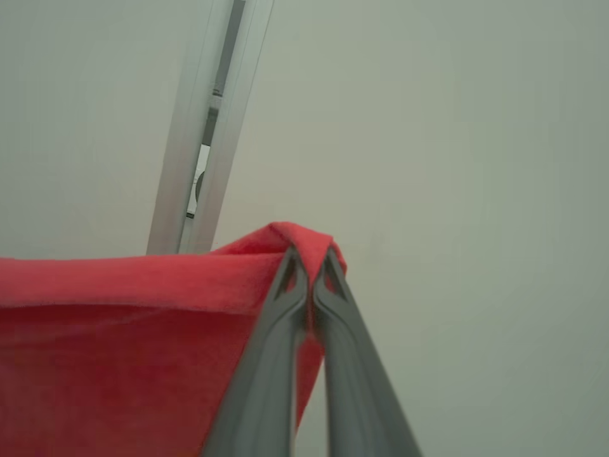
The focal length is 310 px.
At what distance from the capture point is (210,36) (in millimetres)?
391

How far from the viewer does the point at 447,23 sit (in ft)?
1.299

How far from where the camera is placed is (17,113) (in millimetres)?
394

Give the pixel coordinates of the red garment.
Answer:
(70,330)

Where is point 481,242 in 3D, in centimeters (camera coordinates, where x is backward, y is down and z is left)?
(-43.1, 1.9, -24.1)

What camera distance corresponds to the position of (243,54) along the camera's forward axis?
1.296 ft

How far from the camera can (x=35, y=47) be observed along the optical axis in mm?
384

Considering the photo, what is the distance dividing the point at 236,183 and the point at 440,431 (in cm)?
46.4

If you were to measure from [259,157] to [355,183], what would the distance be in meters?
0.132

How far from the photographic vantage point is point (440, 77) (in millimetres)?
404

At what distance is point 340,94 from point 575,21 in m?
0.326

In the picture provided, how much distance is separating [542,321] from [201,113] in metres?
0.550

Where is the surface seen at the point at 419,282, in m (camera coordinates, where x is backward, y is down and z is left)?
(-0.436, 0.074, -0.157)

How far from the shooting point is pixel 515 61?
0.404m

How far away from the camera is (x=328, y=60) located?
0.399 m
